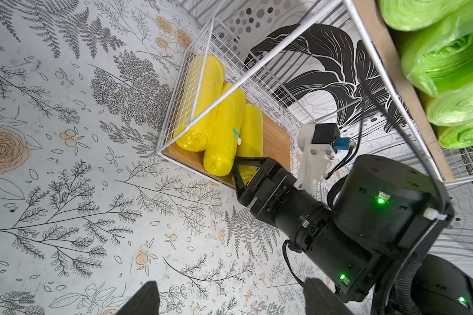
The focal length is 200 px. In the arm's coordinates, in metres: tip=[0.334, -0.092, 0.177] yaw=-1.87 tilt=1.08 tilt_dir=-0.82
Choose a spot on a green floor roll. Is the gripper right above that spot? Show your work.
Green floor roll: pixel (410, 9)
Going straight down, the gripper lands at: (119, 275)
Error right in the image ~ 0.042 m
Error up in the image ~ 0.123 m
Image right, in the arm's axes = (cos(yaw), sin(yaw)) = (cos(-1.87), sin(-1.87)) = (-0.295, -0.956)
Image up, in the arm's axes = (-sin(yaw), cos(yaw)) = (0.956, -0.295)
Move = error right * image right + error up * image up = 0.042 * (-0.295, -0.956) + 0.123 * (0.956, -0.295) = (0.105, -0.076) m
Target = tip + move = (0.334, -0.092) + (0.105, -0.076) = (0.439, -0.168) m
Length of the move = sqrt(0.105**2 + (-0.076)**2) = 0.130 m
Lined up (within 0.02 m)? 0.130 >= 0.02, so no
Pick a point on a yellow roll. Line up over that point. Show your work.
Yellow roll: pixel (193, 141)
Going straight down, the gripper lands at: (119, 275)
Error right in the image ~ 0.052 m
Error up in the image ~ 0.151 m
Image right, in the arm's axes = (cos(yaw), sin(yaw)) = (cos(-1.87), sin(-1.87)) = (-0.295, -0.956)
Image up, in the arm's axes = (-sin(yaw), cos(yaw)) = (0.956, -0.295)
Move = error right * image right + error up * image up = 0.052 * (-0.295, -0.956) + 0.151 * (0.956, -0.295) = (0.129, -0.094) m
Target = tip + move = (0.334, -0.092) + (0.129, -0.094) = (0.463, -0.186) m
Length of the move = sqrt(0.129**2 + (-0.094)**2) = 0.160 m
Lined up before moving (within 0.02 m)? 0.160 >= 0.02, so no
